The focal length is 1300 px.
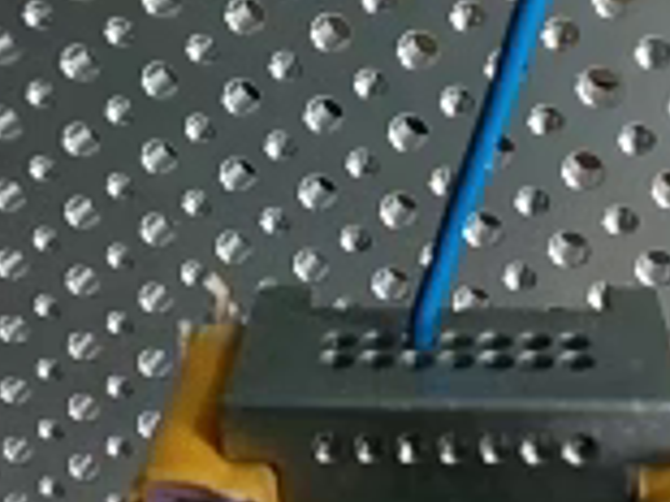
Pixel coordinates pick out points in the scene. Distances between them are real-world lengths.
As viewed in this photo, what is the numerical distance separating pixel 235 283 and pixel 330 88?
61 millimetres

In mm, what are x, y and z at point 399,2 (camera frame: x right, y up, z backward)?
(14, 53, -277)

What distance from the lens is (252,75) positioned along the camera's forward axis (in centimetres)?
29.6

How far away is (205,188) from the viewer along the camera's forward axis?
0.315 meters

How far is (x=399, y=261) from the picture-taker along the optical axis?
308 millimetres

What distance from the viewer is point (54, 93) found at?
1.035 feet

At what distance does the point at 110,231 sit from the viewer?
33.0cm

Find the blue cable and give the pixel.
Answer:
(533,23)

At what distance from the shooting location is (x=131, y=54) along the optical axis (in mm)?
304

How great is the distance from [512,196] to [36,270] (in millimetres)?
129

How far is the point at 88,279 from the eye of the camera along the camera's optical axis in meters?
0.343

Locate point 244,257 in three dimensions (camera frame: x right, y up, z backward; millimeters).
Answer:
(-22, -2, -323)

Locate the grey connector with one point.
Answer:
(447, 382)

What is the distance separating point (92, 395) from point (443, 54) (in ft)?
0.470

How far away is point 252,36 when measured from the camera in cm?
29.2

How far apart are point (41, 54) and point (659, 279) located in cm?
15.3
